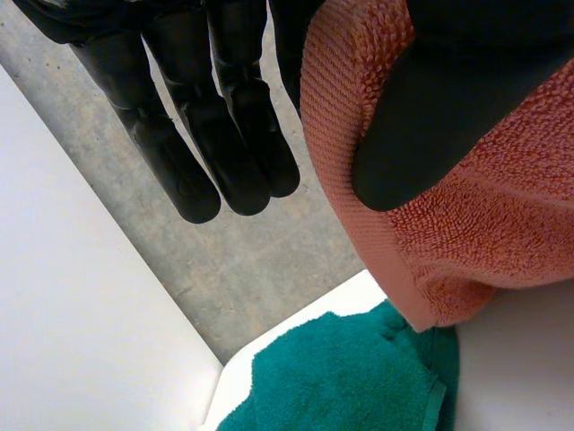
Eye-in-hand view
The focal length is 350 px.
The point at [419, 400] has a depth from the camera of 234 mm.
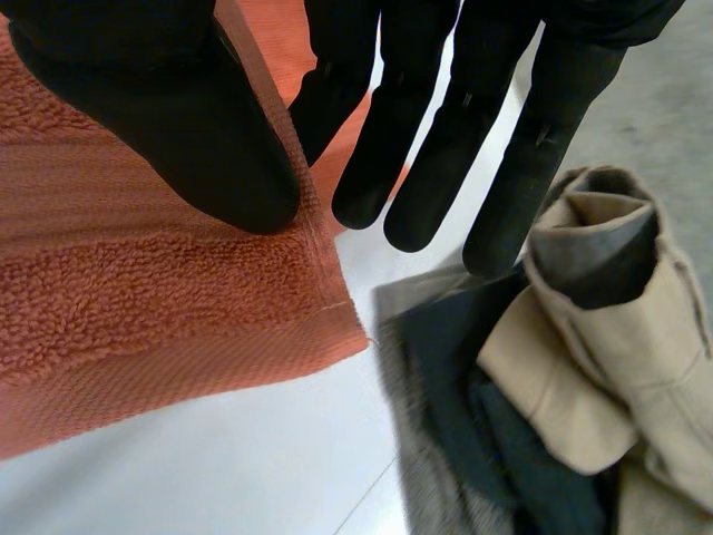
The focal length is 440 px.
The point at [605, 98] has a depth from the camera of 519 mm.
